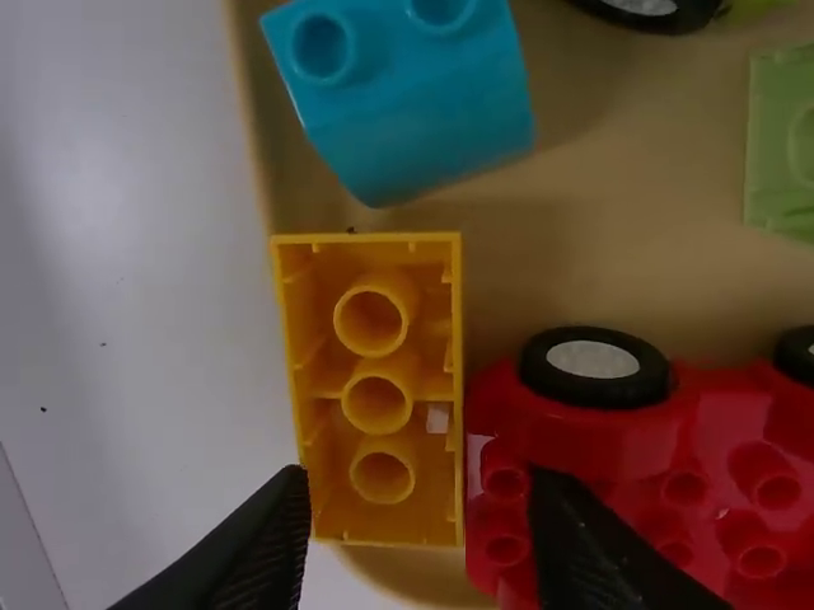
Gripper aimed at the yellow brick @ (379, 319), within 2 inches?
Yes.
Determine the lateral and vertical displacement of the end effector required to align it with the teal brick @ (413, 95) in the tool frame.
In the gripper's frame, pointing the fingers straight at the teal brick @ (413, 95) calls for a shift of 0.1 centimetres to the left and 6.9 centimetres up.
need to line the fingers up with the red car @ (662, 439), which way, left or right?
right
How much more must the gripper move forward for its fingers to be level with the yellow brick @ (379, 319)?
Still 0.9 centimetres.
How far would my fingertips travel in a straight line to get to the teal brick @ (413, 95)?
6.9 centimetres, roughly.
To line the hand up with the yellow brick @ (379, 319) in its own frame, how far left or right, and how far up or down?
Move the gripper 0.7 centimetres to the left and 3.2 centimetres up.
